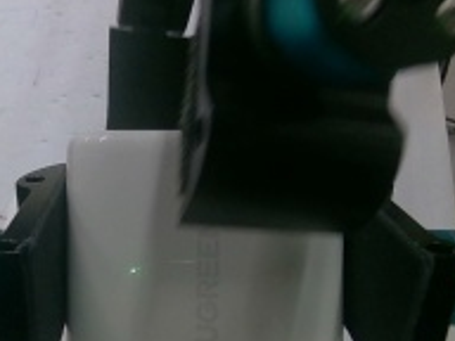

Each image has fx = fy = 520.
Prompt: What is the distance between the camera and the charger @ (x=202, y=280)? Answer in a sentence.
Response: The distance from the camera to the charger @ (x=202, y=280) comes out to 89 millimetres.

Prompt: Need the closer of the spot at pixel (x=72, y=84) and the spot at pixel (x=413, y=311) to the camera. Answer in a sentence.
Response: Between the spot at pixel (x=72, y=84) and the spot at pixel (x=413, y=311), the lens is nearest to the spot at pixel (x=413, y=311).

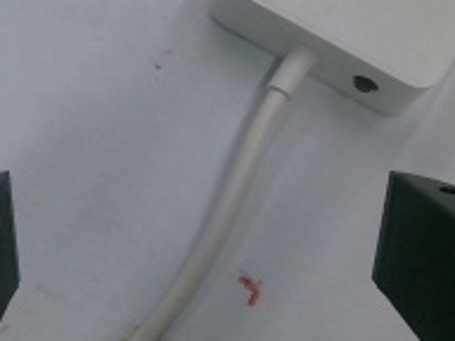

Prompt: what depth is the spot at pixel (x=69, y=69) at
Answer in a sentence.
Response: The distance between the lens and the spot at pixel (x=69, y=69) is 203 millimetres.

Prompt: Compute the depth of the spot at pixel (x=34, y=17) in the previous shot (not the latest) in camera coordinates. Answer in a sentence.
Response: The range from the camera to the spot at pixel (x=34, y=17) in the previous shot (not the latest) is 343 millimetres.

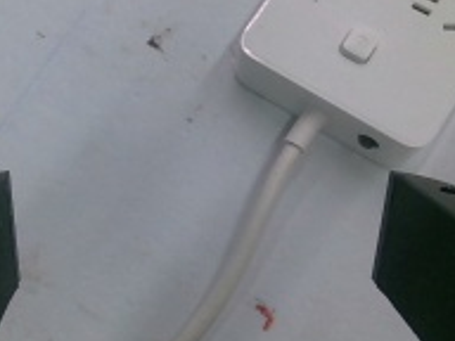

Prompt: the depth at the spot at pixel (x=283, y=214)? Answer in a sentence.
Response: From the lens, the spot at pixel (x=283, y=214) is about 230 millimetres away.

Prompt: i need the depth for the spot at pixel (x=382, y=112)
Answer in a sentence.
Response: The spot at pixel (x=382, y=112) lies at roughly 212 millimetres from the camera.

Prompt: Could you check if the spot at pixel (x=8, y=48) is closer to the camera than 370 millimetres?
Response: Yep.

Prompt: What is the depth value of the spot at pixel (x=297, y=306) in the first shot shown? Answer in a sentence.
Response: Seen from the camera, the spot at pixel (x=297, y=306) in the first shot shown lies at a depth of 91 millimetres.

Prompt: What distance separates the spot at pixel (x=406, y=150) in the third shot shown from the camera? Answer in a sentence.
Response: From the lens, the spot at pixel (x=406, y=150) in the third shot shown is about 212 millimetres away.

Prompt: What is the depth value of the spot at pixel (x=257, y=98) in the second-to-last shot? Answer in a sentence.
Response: From where the picture was taken, the spot at pixel (x=257, y=98) in the second-to-last shot is about 205 millimetres away.

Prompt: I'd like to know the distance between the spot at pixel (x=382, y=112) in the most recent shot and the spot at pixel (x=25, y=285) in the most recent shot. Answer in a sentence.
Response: The segment joining the spot at pixel (x=382, y=112) in the most recent shot and the spot at pixel (x=25, y=285) in the most recent shot has a length of 167 millimetres.

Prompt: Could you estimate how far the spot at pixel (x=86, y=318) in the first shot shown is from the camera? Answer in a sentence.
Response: In camera coordinates, the spot at pixel (x=86, y=318) in the first shot shown has a depth of 88 millimetres.

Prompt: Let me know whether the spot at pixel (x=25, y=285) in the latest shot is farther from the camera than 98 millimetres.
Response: Yep.

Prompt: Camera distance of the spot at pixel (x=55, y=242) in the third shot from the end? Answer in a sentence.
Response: From where the picture was taken, the spot at pixel (x=55, y=242) in the third shot from the end is about 85 millimetres away.

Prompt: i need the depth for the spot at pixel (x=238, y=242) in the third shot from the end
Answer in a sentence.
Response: The spot at pixel (x=238, y=242) in the third shot from the end appears at a camera distance of 90 millimetres.

